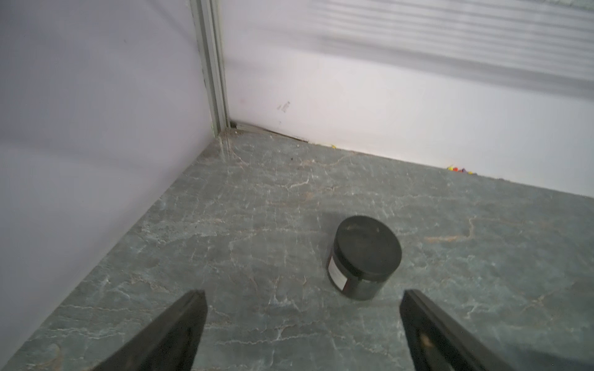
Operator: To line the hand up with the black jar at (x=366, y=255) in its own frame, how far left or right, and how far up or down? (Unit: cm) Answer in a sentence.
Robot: It's 6.7 cm right and 6.7 cm down in the gripper's frame.
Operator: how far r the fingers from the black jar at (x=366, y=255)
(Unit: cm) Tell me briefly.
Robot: approx 13.3 cm
